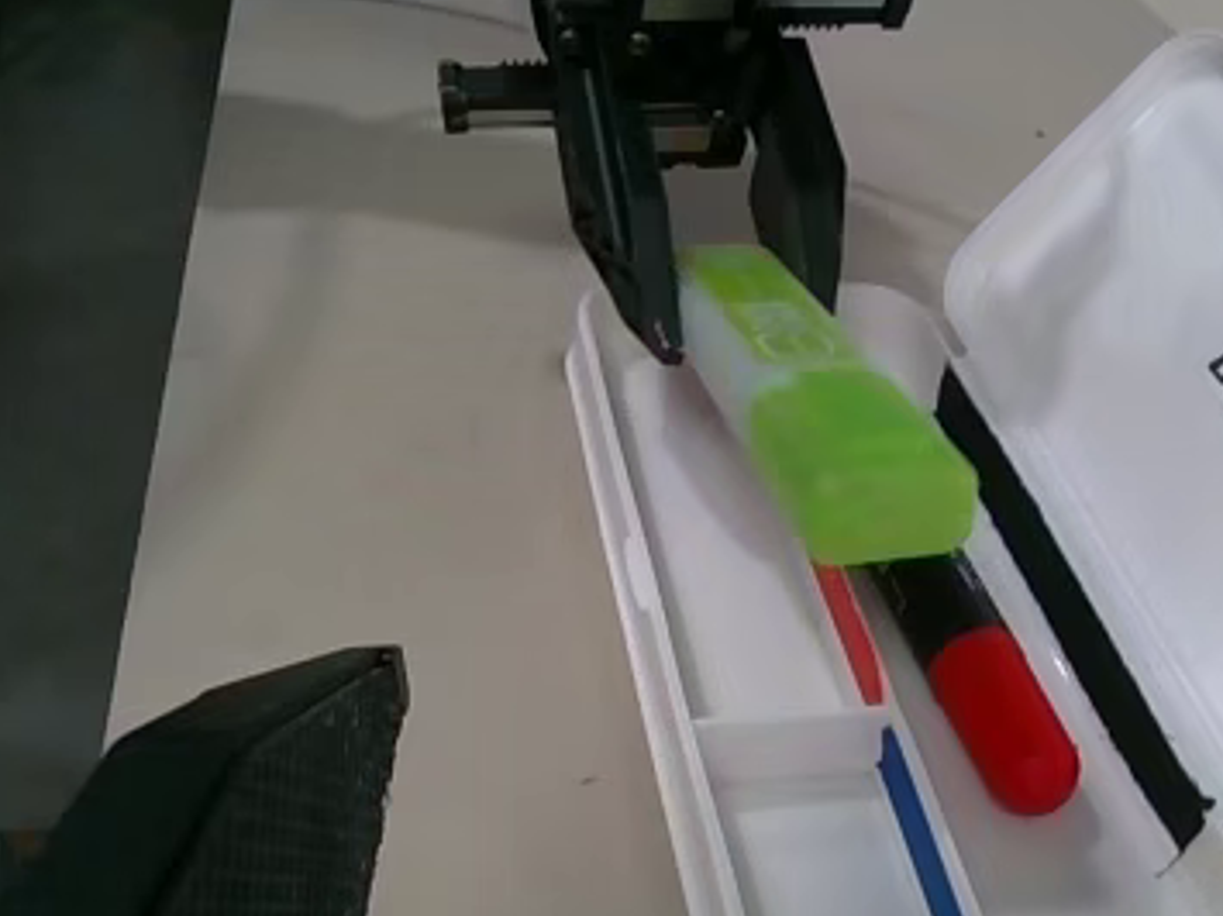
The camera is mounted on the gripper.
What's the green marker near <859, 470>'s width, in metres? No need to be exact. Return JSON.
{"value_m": 0.03}

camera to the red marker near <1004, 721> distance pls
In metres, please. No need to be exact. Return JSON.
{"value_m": 0.23}

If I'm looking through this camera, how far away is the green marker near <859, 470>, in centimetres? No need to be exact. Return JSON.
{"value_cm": 21}

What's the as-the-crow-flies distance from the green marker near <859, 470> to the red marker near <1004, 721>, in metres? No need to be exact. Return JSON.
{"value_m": 0.05}

